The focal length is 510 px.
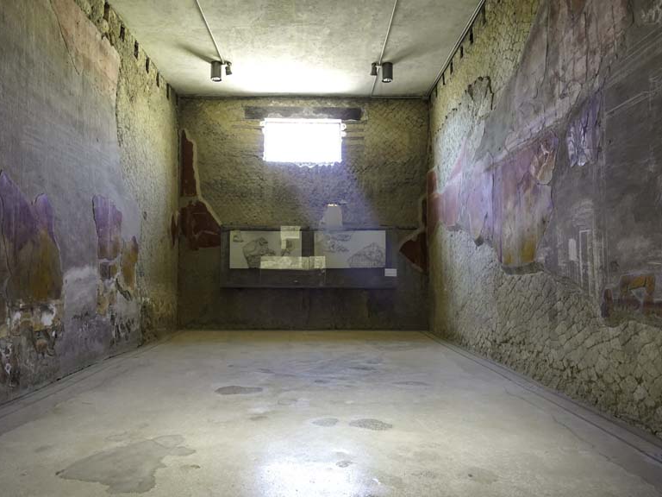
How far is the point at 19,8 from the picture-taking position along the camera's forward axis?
10.8ft

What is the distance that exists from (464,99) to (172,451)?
494 cm

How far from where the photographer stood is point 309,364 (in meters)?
4.57

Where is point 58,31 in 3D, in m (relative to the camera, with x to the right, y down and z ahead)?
(-2.09, -1.66, 3.80)

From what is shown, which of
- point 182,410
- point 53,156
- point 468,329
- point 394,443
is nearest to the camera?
point 394,443

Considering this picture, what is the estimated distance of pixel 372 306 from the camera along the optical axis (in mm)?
7612

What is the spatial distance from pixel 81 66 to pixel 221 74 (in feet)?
8.54

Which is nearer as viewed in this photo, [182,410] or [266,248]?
[182,410]

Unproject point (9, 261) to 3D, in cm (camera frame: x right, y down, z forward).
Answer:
(-207, 9, 316)

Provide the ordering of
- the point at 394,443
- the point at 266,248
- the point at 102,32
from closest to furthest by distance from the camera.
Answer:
1. the point at 394,443
2. the point at 102,32
3. the point at 266,248

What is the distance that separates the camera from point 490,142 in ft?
16.2

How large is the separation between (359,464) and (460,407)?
3.88ft

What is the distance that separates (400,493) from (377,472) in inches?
8.1

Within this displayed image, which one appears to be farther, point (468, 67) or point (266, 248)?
point (266, 248)

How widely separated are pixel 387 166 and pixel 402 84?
3.94ft

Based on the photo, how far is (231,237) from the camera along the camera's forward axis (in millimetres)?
7420

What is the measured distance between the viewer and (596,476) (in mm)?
2107

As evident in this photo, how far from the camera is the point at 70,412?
9.57ft

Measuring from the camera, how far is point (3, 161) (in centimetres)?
309

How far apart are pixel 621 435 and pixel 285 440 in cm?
166

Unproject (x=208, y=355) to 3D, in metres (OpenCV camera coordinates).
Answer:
(-1.23, 1.06, 5.04)

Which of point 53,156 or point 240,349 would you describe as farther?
point 240,349

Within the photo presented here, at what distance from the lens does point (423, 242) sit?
7680 mm
